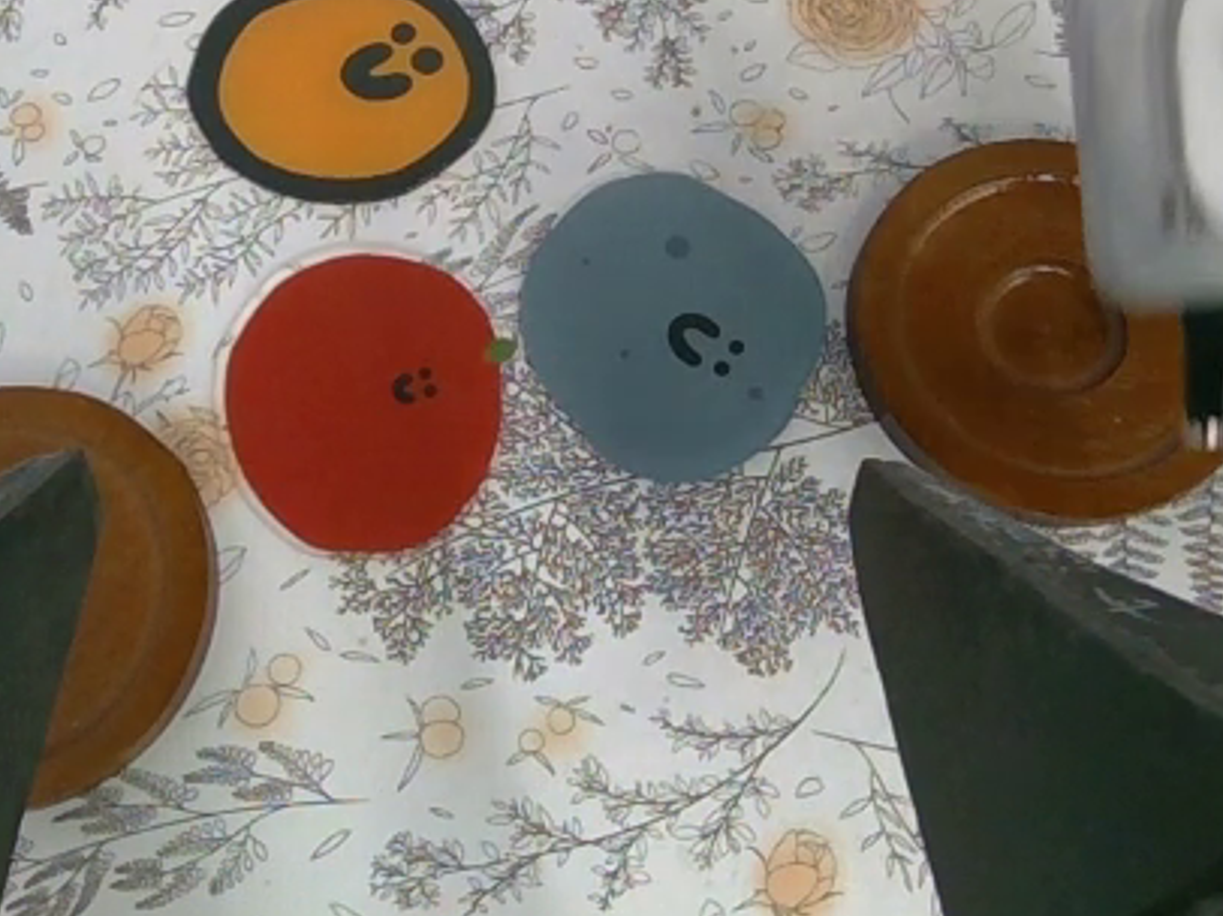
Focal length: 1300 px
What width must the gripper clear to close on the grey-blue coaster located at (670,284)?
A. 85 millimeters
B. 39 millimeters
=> A
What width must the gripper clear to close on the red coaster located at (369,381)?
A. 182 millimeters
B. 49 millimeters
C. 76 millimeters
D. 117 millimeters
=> C
